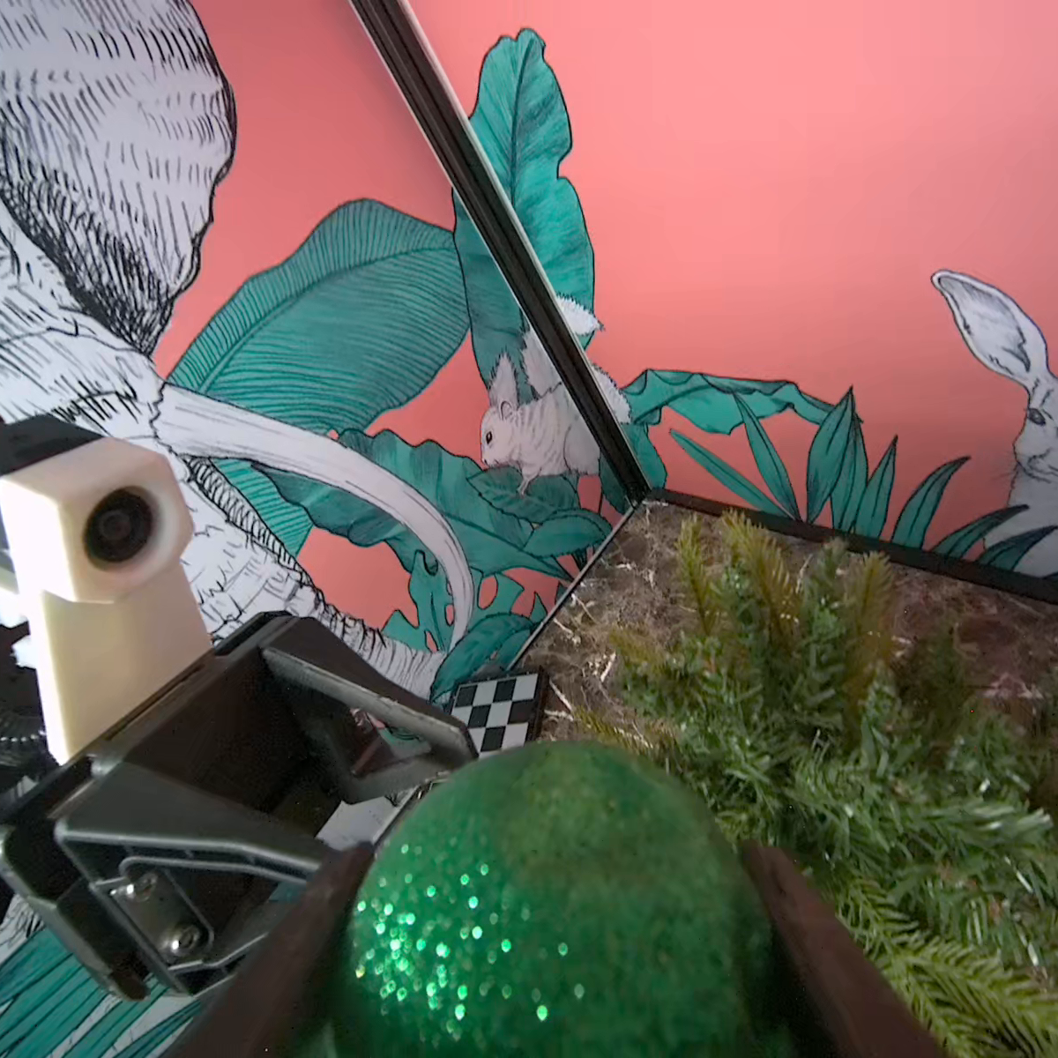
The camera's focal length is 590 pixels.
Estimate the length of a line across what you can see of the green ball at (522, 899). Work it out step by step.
True size ≈ 5.1 cm
Edges: (358, 898), (758, 901)
Size in the image = √((758 − 358)² + (901 − 898)²) = 400 px
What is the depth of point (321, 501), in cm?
67.0
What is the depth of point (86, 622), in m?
0.15
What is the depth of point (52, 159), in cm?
47.8
